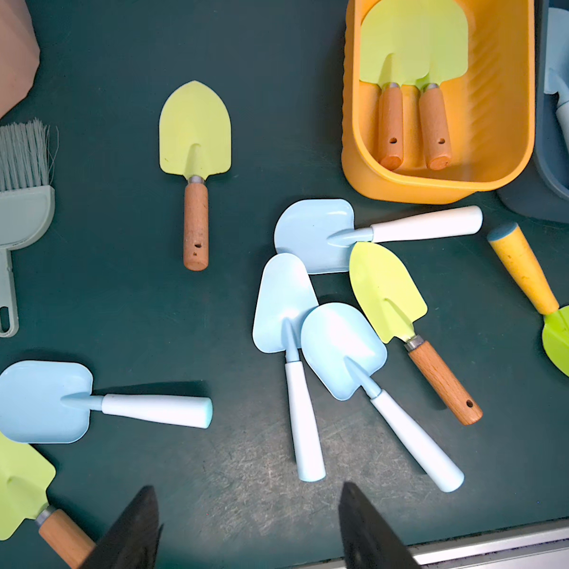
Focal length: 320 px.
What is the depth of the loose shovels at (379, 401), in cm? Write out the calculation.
True size ≈ 19.9 cm
Edges: (314, 309), (442, 490)
Size in pixels = √((442 − 314)² + (490 − 309)²) = 222 px
Depth = focal length × true size ÷ size in pixels = 320 × 19.9 ÷ 222 = 28.7 cm
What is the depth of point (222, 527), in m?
0.309
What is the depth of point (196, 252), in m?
0.289
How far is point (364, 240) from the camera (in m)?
0.323
